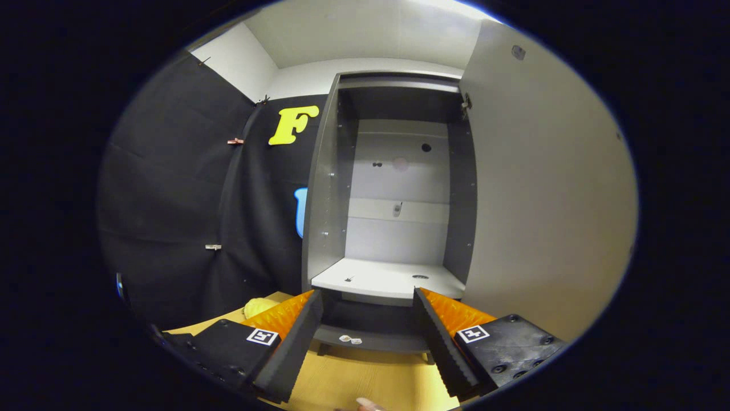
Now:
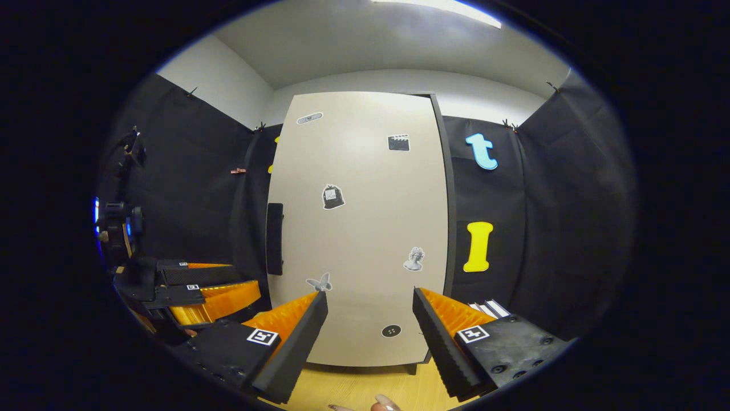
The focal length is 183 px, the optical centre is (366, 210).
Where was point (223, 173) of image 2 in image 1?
[219, 143]
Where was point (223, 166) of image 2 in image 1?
[221, 136]
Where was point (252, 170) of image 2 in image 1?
[250, 142]
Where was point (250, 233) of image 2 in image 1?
[242, 210]
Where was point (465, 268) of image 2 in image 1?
hidden
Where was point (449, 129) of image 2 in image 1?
hidden
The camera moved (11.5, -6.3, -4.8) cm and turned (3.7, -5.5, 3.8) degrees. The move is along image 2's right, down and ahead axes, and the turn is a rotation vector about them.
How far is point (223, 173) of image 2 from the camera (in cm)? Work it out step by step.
Match in image 1: (219, 143)
Lens distortion: too large to triangulate
Depth ≈ 84.5 cm
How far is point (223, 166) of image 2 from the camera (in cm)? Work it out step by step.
Match in image 1: (221, 136)
Lens distortion: too large to triangulate
Depth ≈ 84.6 cm
